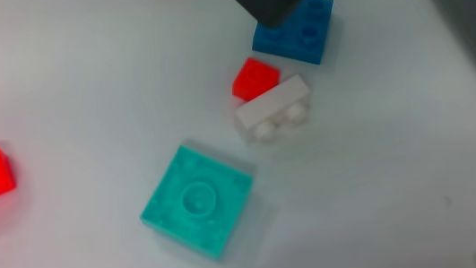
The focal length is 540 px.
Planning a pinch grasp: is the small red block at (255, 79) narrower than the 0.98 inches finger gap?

Yes.

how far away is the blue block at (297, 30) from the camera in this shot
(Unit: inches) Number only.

9.5

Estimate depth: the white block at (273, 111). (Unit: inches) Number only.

8.5

